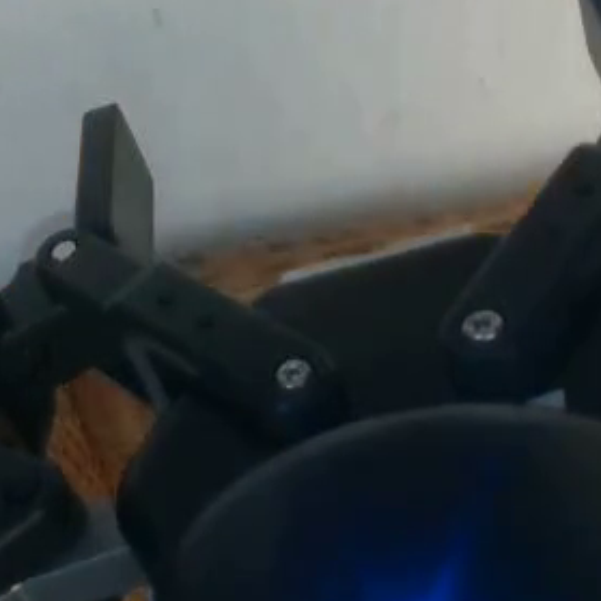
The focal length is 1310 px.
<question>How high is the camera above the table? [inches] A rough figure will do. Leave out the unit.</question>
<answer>15</answer>
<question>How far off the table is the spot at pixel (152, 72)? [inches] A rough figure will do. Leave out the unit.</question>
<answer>0</answer>
